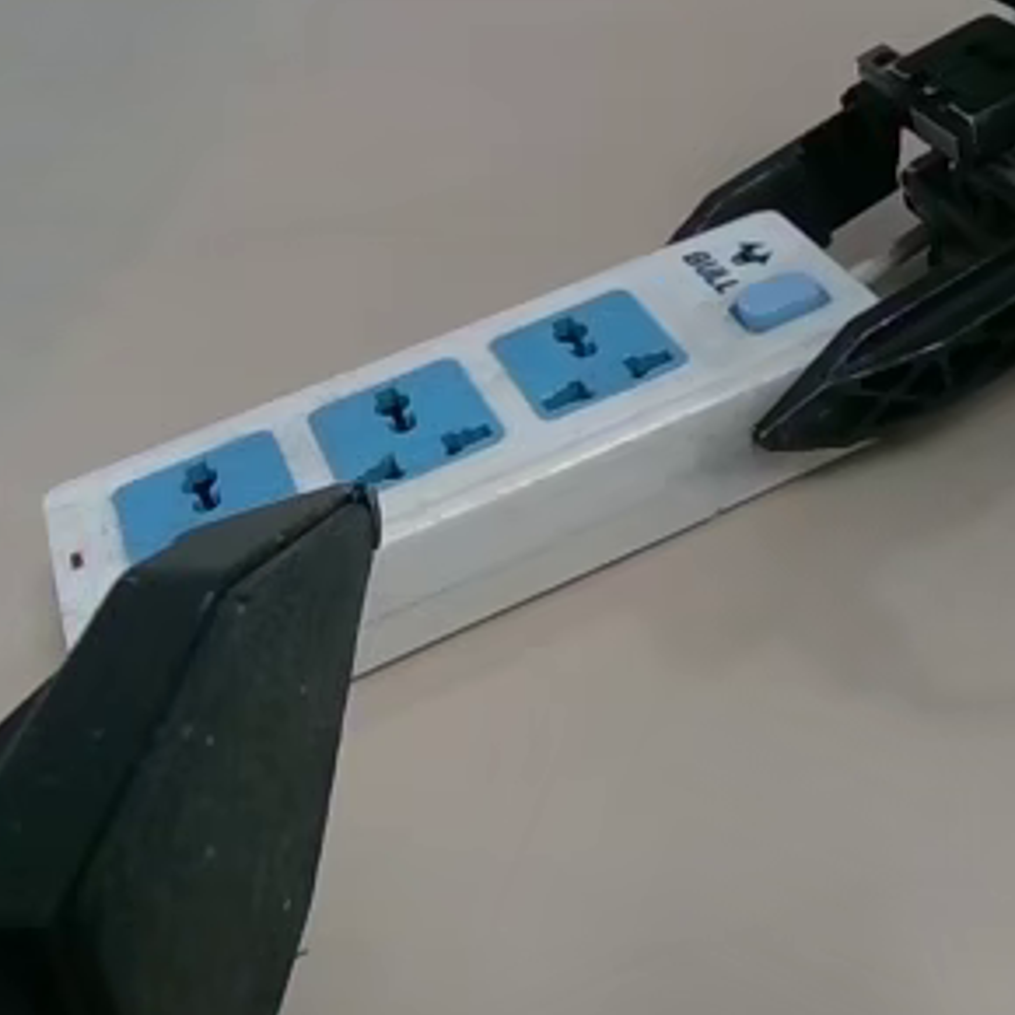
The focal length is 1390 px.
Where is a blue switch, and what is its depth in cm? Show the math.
Position in the image: (782, 299)
Edge pixels: (739, 318), (815, 281)
Size in the image = sqrt((815 - 739)^2 + (318 - 281)^2) = 85 px
Real size: about 2.0 cm
Distance = focal length * real size / size in the image = 1390 * 2.0 / 85 = 32.7 cm
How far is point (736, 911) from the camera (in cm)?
24.0
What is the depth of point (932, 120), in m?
0.322
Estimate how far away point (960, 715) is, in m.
0.265
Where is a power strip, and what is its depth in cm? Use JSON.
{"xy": [565, 432], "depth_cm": 29.1}
